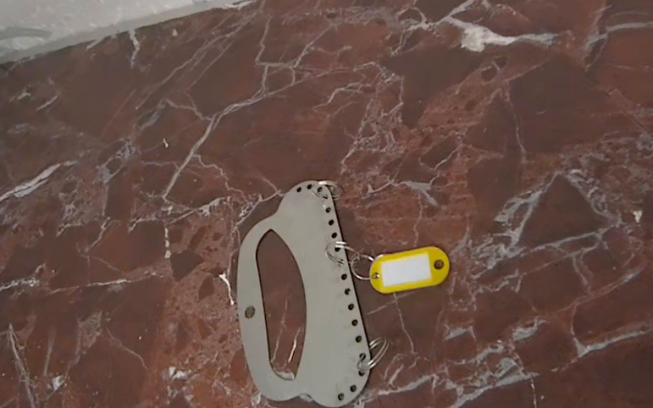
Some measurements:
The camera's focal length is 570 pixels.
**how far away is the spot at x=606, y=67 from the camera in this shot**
35.8 centimeters.

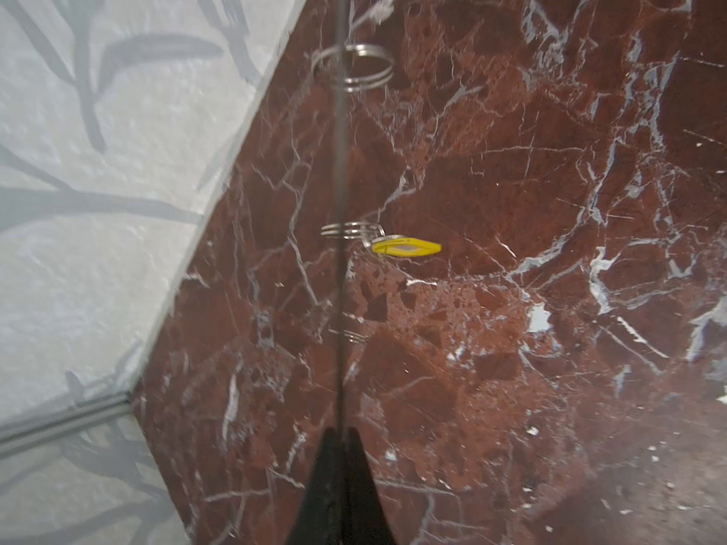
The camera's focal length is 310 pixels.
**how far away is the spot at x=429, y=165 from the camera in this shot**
27.3 centimeters.

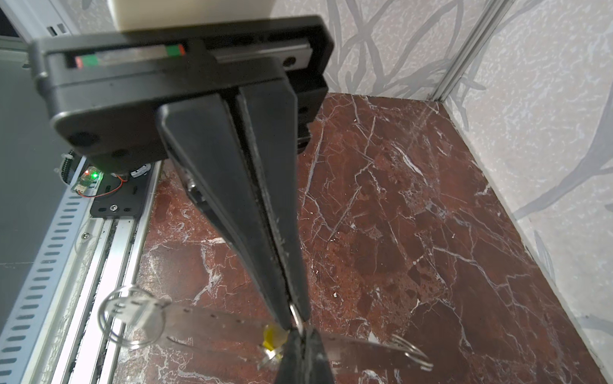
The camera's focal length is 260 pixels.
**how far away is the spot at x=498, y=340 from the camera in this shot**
41.3 centimeters.

